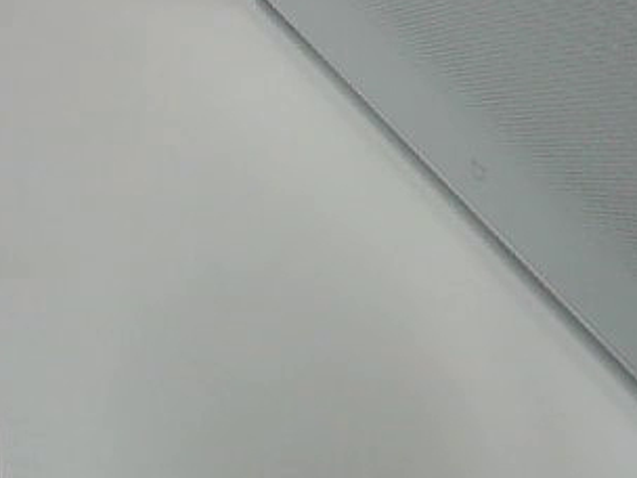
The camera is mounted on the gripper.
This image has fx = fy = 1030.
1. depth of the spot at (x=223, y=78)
19.4 in
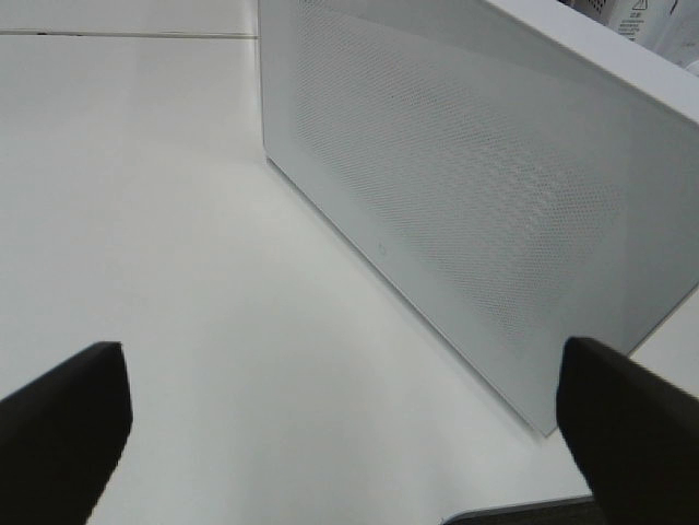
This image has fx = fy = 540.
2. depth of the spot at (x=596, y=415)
4.2 in
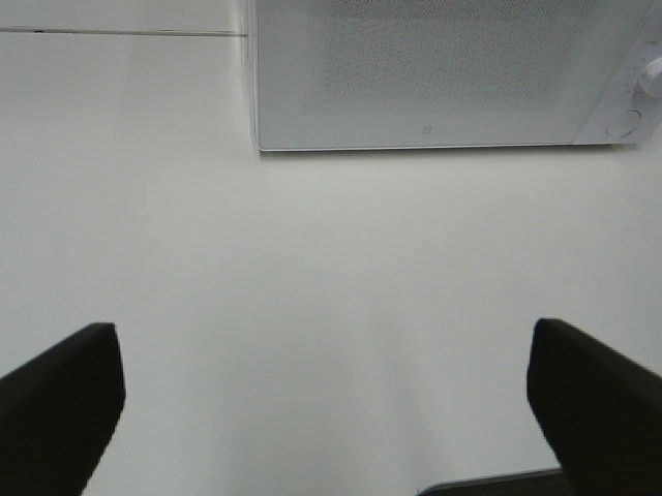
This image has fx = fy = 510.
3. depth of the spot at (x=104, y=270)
16.8 in
